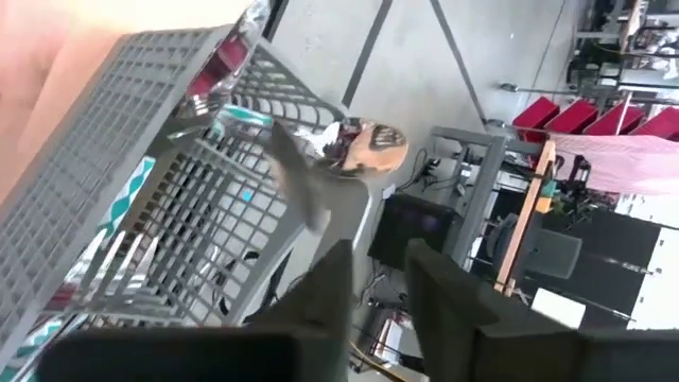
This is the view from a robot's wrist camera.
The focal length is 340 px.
is the camera less than 200 cm away from the surface at <557, 278>
Answer yes or no.
=> No
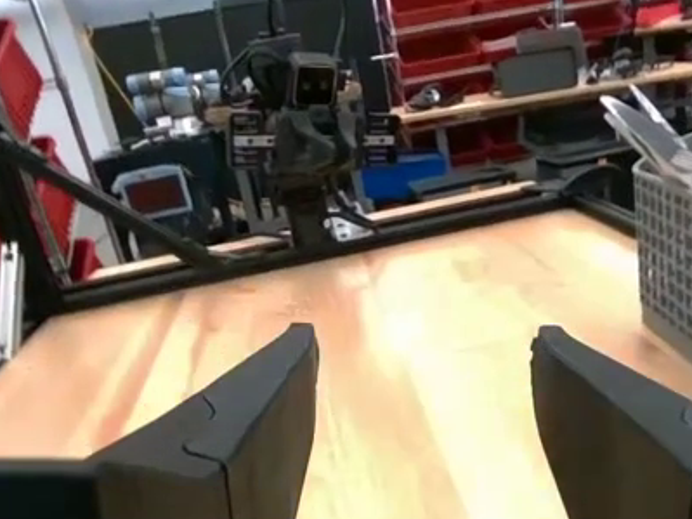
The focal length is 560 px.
is the camera less than 210 cm away from the surface at <479, 153>
Answer yes or no.
=> No
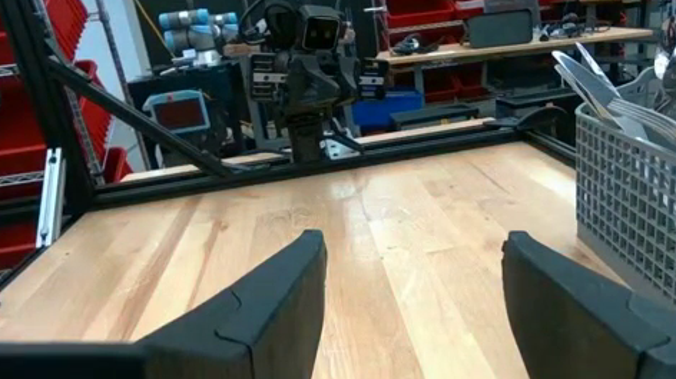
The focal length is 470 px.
is the camera less than 10 cm away from the surface at <642, 346>
Answer yes or no.
=> Yes
